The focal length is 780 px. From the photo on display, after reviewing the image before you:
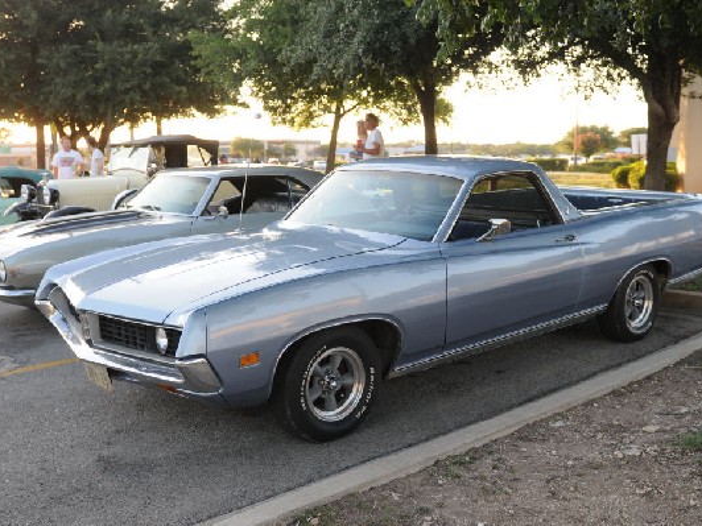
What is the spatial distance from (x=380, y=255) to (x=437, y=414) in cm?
105

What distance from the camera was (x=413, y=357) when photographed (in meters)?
4.48

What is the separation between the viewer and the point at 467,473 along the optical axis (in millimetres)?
3697

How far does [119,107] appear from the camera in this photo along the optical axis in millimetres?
28555

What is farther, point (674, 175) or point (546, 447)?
point (674, 175)

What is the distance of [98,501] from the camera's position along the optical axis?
11.9 feet

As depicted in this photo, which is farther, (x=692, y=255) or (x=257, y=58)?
(x=257, y=58)

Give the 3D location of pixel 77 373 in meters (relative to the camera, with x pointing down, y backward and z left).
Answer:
(0.80, -5.63, 1.97)

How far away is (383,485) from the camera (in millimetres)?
3594

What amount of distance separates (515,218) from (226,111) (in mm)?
27862

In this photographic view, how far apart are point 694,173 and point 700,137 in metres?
0.95

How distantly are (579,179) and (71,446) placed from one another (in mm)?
33729

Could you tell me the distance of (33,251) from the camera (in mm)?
6644

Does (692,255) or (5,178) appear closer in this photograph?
(692,255)

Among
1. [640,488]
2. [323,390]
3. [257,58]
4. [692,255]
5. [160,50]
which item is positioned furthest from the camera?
[160,50]

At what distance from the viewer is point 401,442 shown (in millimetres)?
4270

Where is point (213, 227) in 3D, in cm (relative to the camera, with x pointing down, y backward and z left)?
(-34, -754, 133)

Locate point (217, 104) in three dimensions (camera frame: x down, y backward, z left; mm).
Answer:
(-6459, -31822, 5460)

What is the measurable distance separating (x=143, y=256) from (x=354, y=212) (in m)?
1.42

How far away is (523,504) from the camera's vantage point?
3399 millimetres

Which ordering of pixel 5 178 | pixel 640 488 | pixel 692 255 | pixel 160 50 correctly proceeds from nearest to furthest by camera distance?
pixel 640 488 → pixel 692 255 → pixel 5 178 → pixel 160 50

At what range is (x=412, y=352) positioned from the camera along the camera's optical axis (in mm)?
4452

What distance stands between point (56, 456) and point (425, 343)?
2.10m
